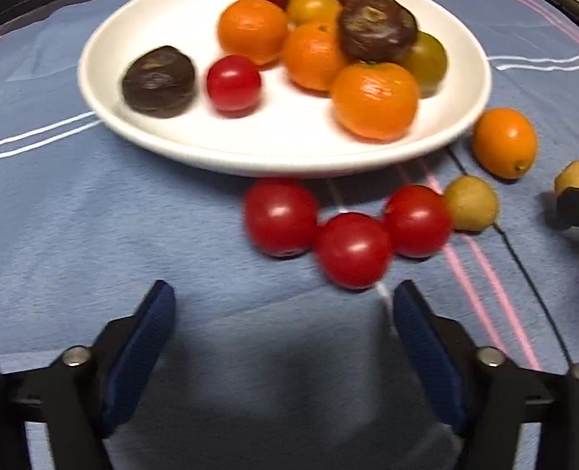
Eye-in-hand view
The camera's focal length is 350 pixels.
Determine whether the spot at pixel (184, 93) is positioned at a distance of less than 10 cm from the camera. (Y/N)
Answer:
N
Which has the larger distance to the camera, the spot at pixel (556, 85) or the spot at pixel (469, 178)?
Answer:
the spot at pixel (556, 85)
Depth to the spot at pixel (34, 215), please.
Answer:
around 14.9 cm
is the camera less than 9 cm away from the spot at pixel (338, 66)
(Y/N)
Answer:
N
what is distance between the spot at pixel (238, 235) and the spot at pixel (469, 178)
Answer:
around 10.6 cm
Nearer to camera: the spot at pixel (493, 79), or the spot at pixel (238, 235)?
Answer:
the spot at pixel (238, 235)
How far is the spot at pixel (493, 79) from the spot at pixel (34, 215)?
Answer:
around 30.9 cm
